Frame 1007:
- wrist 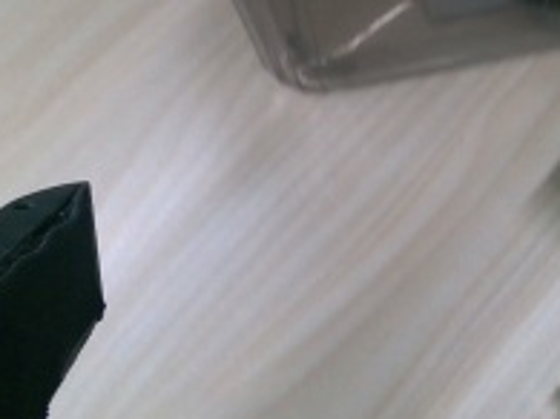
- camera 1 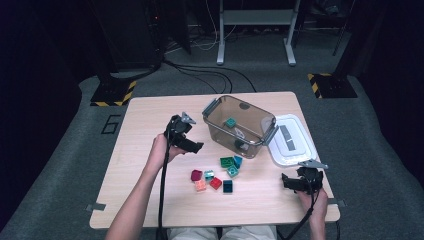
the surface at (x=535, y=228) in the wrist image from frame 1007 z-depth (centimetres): 22.8
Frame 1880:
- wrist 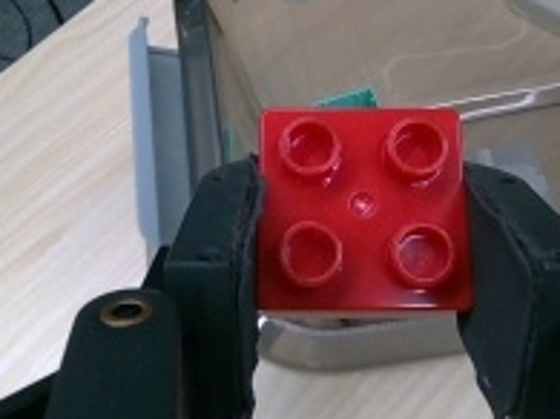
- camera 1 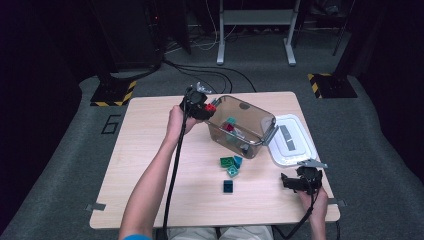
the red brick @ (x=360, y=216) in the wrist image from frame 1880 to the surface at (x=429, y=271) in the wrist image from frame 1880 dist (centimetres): 1.3
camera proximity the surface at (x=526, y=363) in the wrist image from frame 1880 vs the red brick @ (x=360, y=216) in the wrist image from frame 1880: surface at (x=526, y=363) in the wrist image from frame 1880
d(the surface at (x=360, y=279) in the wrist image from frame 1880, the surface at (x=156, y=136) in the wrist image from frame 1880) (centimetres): 11.6
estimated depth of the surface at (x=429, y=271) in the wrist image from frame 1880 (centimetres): 9.4
